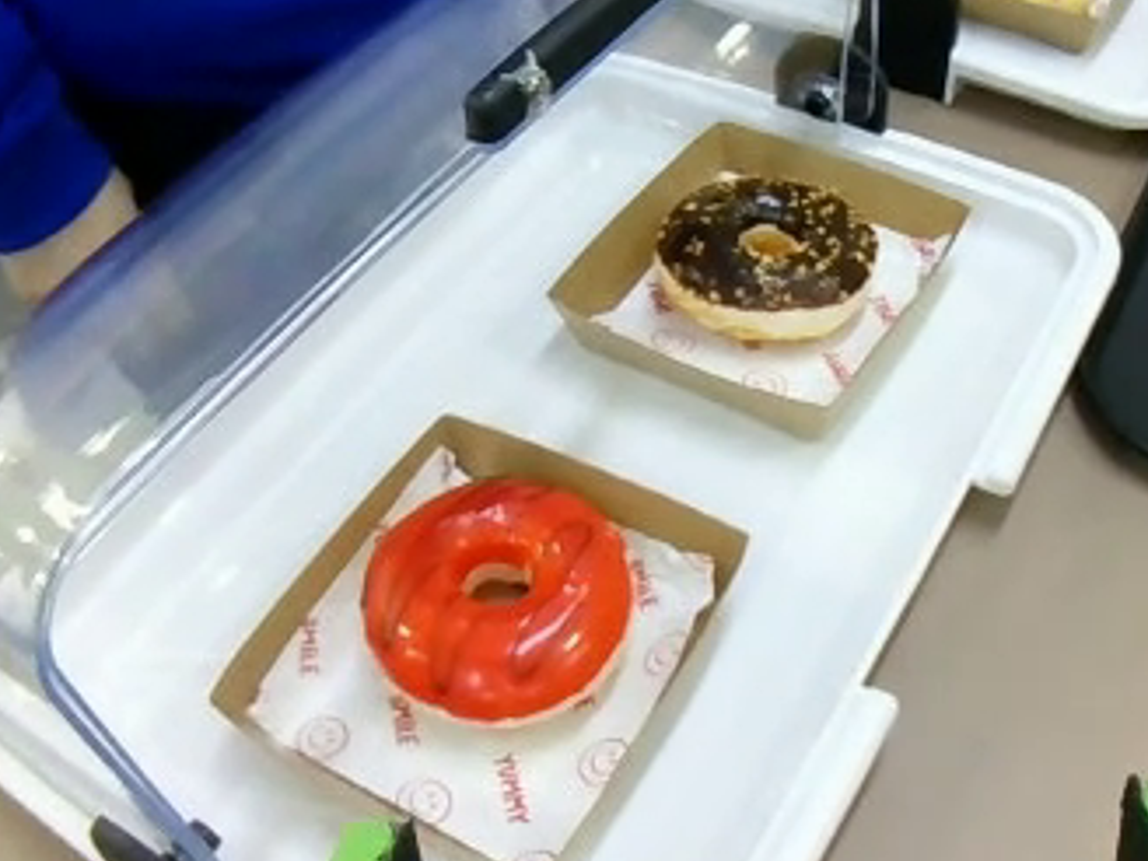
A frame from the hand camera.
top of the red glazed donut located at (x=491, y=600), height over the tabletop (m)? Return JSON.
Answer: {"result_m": 0.045}
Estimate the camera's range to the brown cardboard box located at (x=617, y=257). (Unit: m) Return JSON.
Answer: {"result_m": 0.539}
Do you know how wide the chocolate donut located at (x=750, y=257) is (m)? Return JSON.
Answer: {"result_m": 0.092}
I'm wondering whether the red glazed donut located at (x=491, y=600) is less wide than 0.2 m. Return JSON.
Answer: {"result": true}
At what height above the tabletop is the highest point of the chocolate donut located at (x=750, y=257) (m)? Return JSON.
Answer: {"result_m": 0.034}
